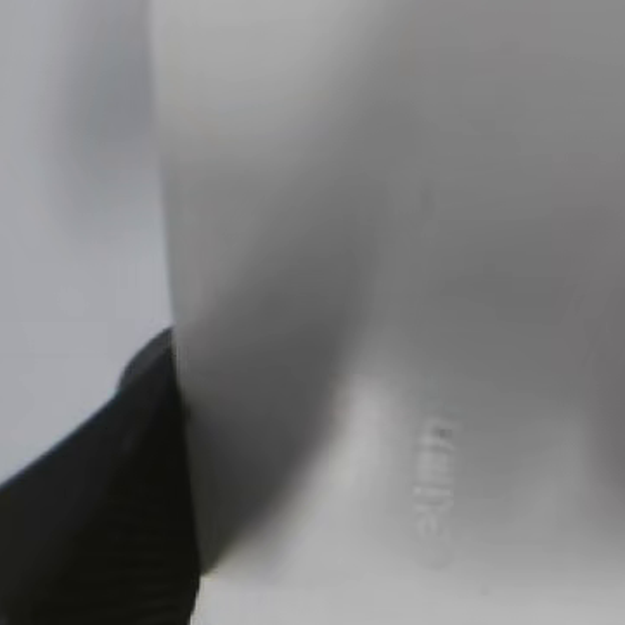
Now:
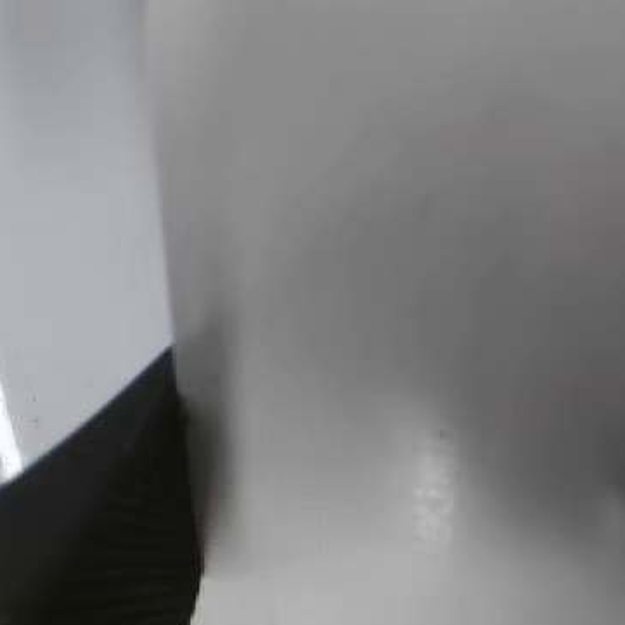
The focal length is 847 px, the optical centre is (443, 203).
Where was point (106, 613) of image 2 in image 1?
on the gripper
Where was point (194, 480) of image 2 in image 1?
on the gripper
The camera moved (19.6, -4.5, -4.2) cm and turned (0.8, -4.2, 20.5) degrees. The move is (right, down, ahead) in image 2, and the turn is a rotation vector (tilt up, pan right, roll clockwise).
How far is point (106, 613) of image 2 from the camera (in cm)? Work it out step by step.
Match in image 1: it moves with the camera, so can't triangulate
Depth ≈ 7.4 cm
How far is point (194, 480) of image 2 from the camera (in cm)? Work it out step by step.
Match in image 1: it moves with the camera, so can't triangulate
Depth ≈ 9.9 cm
